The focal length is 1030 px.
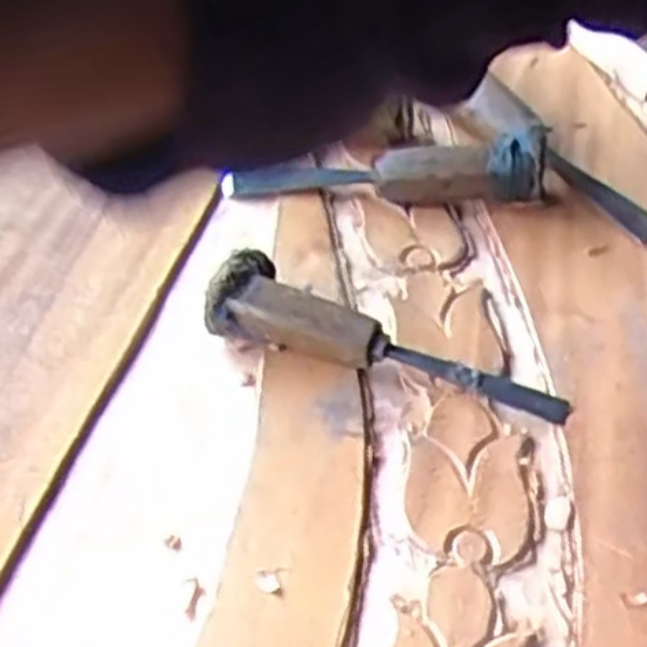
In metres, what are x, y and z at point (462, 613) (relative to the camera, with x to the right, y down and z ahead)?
(0.055, 0.114, 0.399)

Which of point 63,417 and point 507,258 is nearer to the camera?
point 63,417

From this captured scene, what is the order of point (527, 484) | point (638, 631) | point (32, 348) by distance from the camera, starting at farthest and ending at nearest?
point (32, 348), point (527, 484), point (638, 631)

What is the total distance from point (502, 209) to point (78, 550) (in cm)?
28.9

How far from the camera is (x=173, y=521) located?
17.36 inches

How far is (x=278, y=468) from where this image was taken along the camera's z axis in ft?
1.477

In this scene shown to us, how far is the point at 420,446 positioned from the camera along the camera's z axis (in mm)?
461

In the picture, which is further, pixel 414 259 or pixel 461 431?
pixel 414 259

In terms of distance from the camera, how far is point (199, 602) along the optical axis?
41.4cm

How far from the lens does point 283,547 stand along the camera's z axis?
421 mm

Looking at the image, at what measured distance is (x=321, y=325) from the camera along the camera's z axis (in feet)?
1.576

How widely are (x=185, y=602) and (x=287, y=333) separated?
139 millimetres

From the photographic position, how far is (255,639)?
39.5 centimetres

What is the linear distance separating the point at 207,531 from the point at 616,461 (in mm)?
182

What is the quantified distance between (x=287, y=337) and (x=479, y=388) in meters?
0.095

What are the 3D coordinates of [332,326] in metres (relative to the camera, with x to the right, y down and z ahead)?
(0.004, 0.002, 0.479)

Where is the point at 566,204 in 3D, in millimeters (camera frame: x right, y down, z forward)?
(140, -68, 584)

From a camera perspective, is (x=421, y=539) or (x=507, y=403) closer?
(x=421, y=539)

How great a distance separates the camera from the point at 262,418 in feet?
1.554

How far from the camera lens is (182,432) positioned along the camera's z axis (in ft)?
1.582

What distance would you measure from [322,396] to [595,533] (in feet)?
0.462

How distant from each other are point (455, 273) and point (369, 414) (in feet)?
0.366

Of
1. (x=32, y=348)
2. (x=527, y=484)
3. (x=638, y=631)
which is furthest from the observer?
(x=32, y=348)
